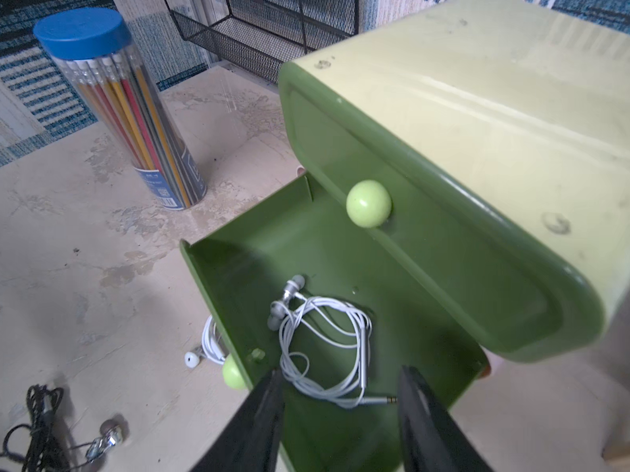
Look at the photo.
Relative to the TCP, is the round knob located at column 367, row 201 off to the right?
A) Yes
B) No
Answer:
A
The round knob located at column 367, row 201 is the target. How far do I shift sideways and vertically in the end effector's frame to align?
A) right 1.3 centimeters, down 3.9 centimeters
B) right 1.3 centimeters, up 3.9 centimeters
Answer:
B
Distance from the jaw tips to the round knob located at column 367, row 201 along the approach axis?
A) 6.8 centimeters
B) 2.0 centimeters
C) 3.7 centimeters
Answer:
A
